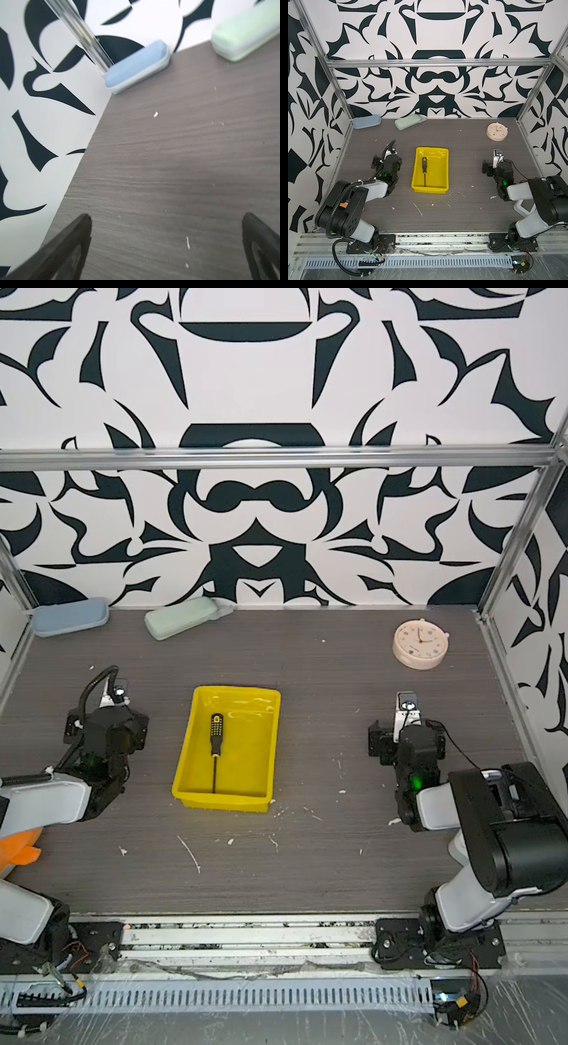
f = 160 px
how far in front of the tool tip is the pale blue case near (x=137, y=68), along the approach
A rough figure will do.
About 0.35 m along the axis.
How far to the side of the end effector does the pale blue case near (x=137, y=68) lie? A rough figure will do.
Just about 0.05 m left.
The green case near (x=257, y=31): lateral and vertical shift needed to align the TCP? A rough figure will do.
Shift it 0.16 m right and 0.12 m up.
